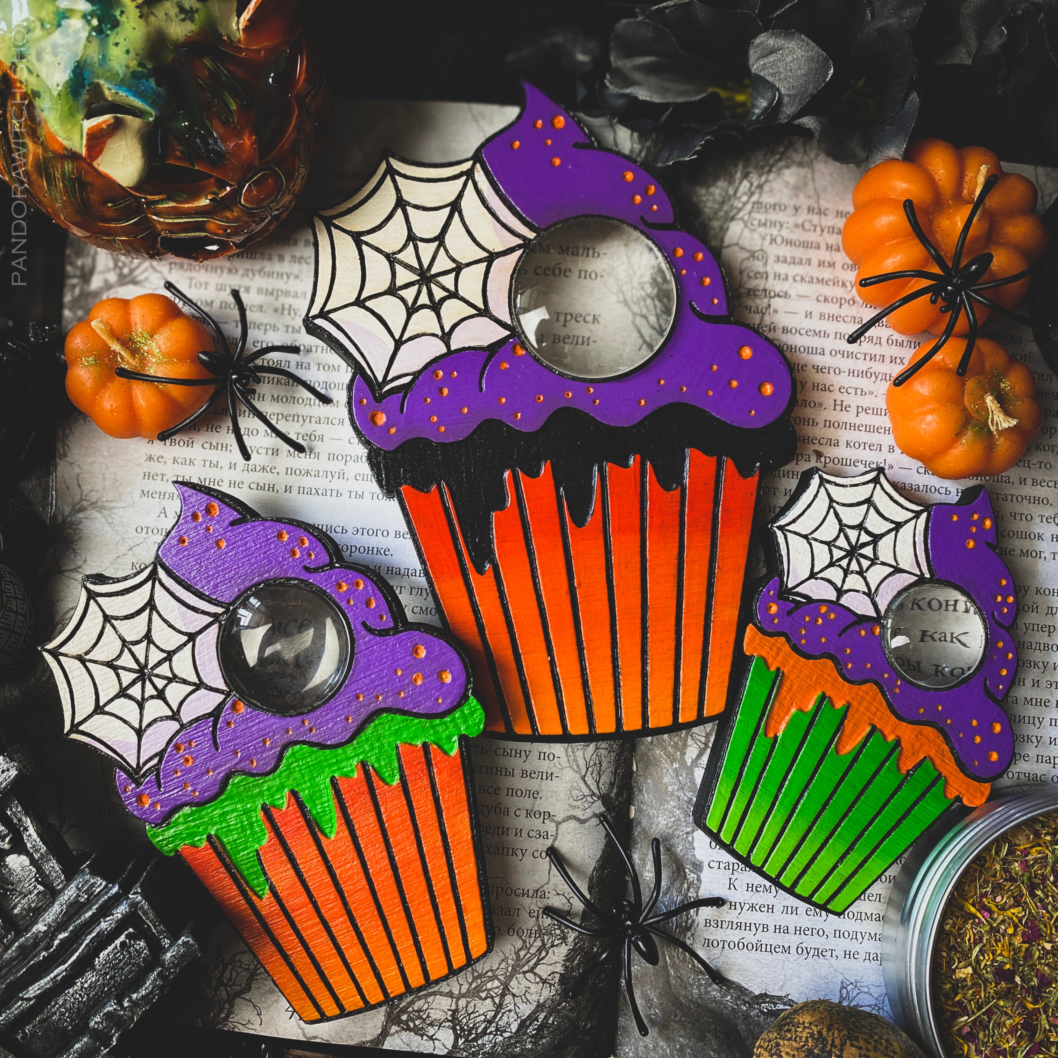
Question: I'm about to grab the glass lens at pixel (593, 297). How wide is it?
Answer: ~32 millimetres.

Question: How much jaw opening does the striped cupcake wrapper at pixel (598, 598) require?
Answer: ~59 millimetres.

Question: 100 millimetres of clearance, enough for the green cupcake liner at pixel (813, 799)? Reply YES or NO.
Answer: YES.

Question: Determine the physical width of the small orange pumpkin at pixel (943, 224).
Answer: ~37 millimetres.

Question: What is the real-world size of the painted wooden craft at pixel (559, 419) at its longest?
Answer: ~116 millimetres.

